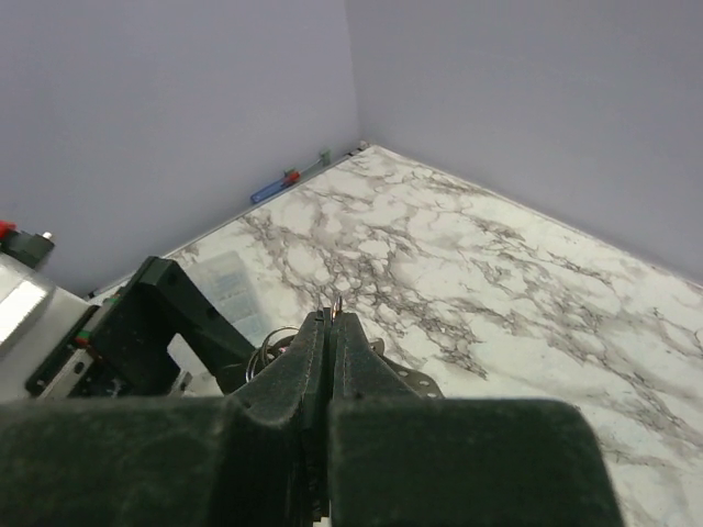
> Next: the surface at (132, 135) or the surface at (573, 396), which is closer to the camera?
the surface at (573, 396)
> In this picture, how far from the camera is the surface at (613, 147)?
60.6 cm
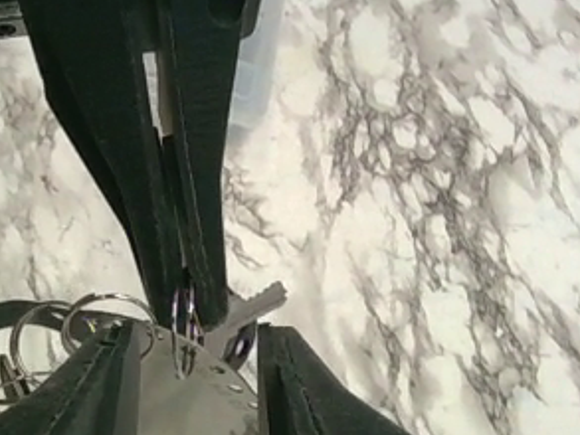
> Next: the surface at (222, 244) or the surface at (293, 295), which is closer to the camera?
the surface at (222, 244)
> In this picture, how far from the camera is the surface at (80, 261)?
47.4 cm
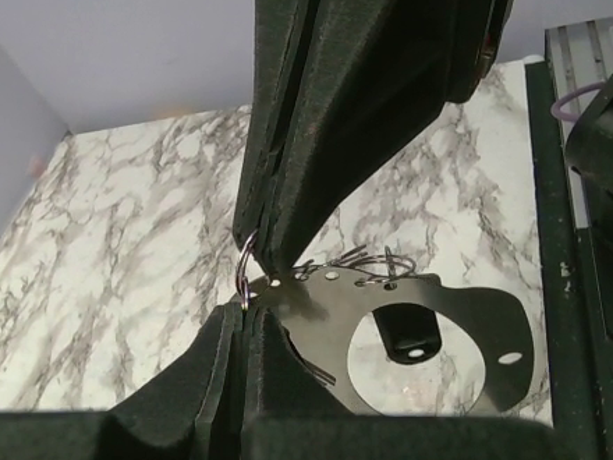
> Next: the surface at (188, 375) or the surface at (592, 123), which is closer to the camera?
the surface at (188, 375)
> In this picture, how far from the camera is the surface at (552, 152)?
55.8 cm
